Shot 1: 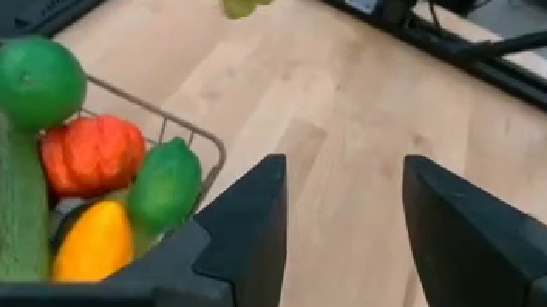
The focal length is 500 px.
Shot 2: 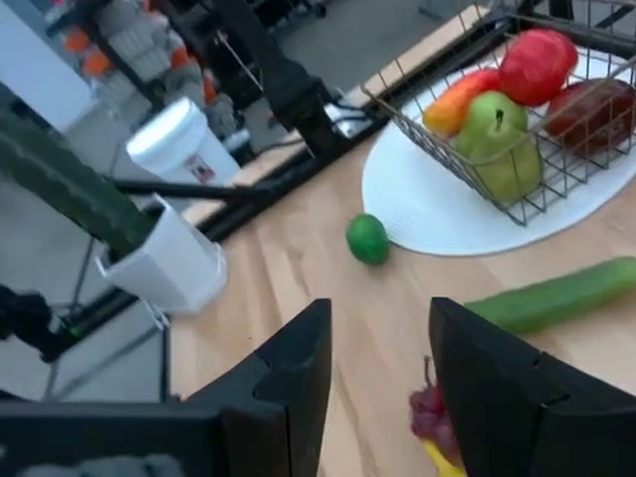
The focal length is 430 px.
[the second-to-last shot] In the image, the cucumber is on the left.
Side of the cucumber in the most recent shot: right.
